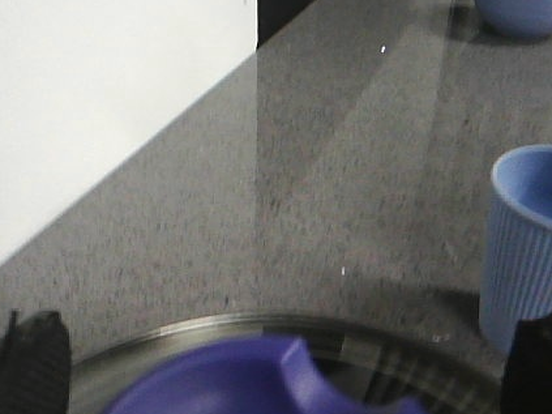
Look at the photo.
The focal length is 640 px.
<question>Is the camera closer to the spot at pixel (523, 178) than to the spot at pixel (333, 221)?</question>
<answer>Yes</answer>
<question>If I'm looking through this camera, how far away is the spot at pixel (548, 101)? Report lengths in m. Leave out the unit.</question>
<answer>0.672</answer>
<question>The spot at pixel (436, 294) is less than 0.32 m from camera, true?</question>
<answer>No</answer>
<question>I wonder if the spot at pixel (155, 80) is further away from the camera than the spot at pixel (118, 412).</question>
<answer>Yes</answer>
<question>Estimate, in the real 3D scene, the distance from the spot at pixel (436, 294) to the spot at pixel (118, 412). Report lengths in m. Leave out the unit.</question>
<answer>0.333</answer>
